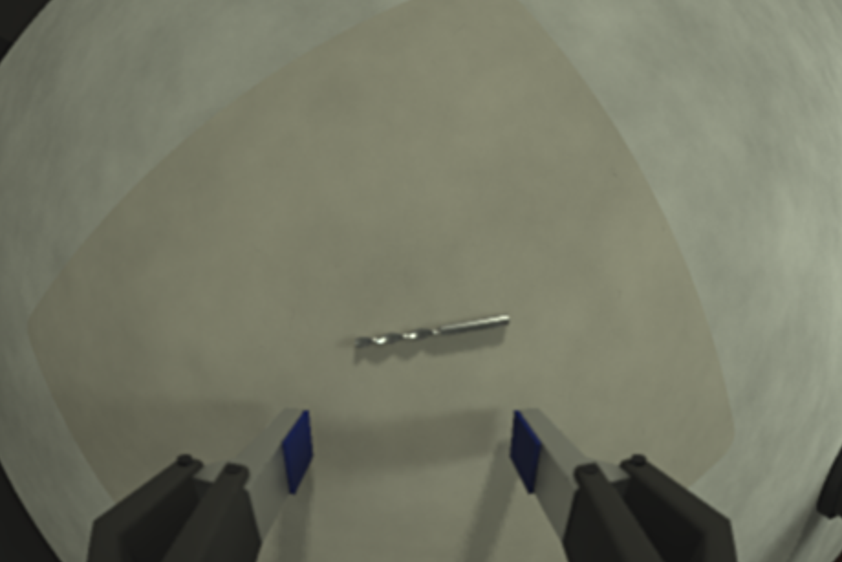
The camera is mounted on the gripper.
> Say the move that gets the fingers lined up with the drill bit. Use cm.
1.0 centimeters to the right, then 3.9 centimeters up
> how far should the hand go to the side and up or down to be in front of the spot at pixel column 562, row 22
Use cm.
6.7 centimeters to the right, then 17.0 centimeters up
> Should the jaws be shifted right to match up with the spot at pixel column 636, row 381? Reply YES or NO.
YES
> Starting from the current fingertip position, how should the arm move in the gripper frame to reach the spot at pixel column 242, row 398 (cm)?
6.9 centimeters to the left, then 0.8 centimeters up, then 0.9 centimeters forward
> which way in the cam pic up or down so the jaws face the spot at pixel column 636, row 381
up
